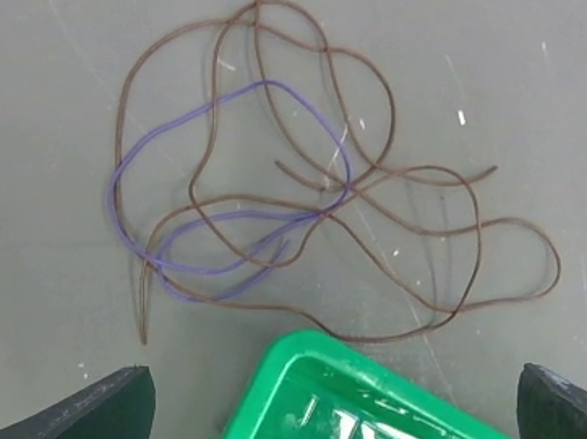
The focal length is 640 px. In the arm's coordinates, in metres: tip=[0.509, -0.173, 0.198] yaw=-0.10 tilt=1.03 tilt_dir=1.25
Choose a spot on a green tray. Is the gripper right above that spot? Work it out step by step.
Green tray: at (326, 425)
Spot straight below the gripper: (217, 379)
Offset right in the image ≈ 0.057 m
Offset up in the image ≈ -0.023 m
Image right, in the arm's axes = (cos(yaw), sin(yaw)) = (cos(-0.10), sin(-0.10)) = (0.995, -0.100)
Image up, in the arm's axes = (-sin(yaw), cos(yaw)) = (0.100, 0.995)
Move = offset right × image right + offset up × image up = 0.057 × (0.995, -0.100) + (-0.023) × (0.100, 0.995) = (0.054, -0.029) m
New position = tip + move = (0.509, -0.173) + (0.054, -0.029) = (0.563, -0.202) m
Distance to move = √(0.054² + (-0.029)²) = 0.061 m
Lined up (within 0.02 m)? 0.061 ≥ 0.02, so no
